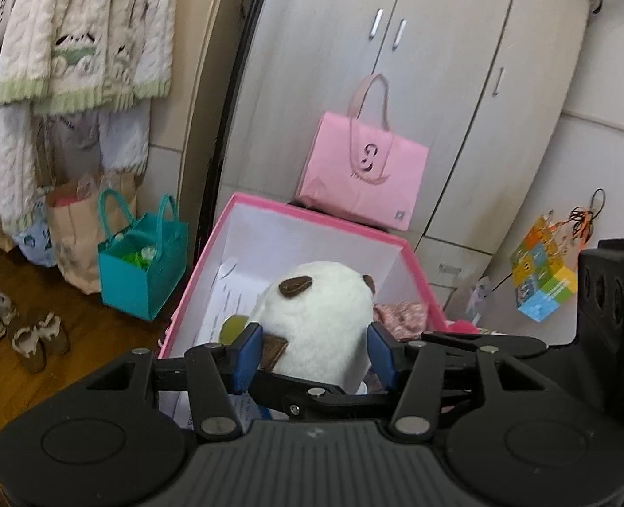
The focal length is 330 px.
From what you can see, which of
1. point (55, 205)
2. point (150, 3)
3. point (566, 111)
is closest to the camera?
point (150, 3)

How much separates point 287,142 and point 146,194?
594 mm

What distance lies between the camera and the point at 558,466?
3.7cm

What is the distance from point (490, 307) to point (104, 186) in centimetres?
142.1

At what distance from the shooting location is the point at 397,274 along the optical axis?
367 millimetres

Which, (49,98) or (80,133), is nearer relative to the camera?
(49,98)

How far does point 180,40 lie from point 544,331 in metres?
1.458

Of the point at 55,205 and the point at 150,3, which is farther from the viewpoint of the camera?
the point at 55,205

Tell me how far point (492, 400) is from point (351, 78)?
0.947 m

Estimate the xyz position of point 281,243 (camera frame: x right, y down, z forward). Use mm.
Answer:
(-34, -11, 374)

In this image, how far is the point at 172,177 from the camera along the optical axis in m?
1.102

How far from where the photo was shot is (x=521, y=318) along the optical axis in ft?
3.083

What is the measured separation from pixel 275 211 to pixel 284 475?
0.318 m

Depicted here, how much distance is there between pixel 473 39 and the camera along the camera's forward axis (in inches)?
29.97

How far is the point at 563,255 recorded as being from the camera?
71.5cm

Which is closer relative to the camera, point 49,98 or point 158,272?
point 49,98

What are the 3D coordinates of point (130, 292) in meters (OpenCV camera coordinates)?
(-0.504, 0.108, 0.821)

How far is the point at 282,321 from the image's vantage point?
150mm

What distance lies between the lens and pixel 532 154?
955 mm

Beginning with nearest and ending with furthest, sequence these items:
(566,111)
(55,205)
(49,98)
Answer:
(49,98), (55,205), (566,111)

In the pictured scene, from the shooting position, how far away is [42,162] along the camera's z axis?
38.30 inches

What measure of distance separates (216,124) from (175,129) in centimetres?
19.0

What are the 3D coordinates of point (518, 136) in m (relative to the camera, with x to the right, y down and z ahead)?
(0.709, -0.402, 0.923)
